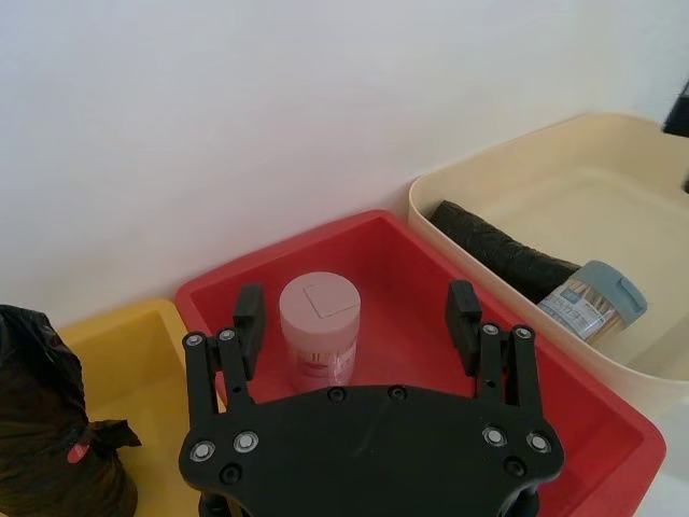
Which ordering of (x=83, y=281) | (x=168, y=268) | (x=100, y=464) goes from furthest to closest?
(x=168, y=268) > (x=83, y=281) > (x=100, y=464)

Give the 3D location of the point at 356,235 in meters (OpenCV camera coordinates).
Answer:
(0.011, -0.020, 0.347)

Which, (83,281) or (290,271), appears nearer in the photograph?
(83,281)

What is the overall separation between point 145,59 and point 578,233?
0.474 m

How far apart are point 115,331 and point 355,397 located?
0.655ft

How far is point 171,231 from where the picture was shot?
263 millimetres

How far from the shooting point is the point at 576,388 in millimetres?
242

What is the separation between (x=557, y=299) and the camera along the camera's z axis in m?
0.288

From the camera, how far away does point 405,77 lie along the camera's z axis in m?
0.320

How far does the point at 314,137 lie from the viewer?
0.972ft

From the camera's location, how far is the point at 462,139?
0.407 meters

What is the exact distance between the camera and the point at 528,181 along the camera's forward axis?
1.662 feet

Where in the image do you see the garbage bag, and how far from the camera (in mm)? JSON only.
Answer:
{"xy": [505, 251], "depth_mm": 351}

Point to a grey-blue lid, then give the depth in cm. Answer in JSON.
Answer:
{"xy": [618, 288], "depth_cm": 28.5}

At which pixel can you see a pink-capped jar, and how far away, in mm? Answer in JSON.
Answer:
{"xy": [320, 344], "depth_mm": 250}

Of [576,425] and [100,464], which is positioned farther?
[576,425]

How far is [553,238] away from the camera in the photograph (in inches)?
19.17

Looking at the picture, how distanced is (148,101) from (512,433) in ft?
0.722

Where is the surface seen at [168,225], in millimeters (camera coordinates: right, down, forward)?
(-108, -21, 260)

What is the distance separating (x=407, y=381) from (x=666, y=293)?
0.963 feet
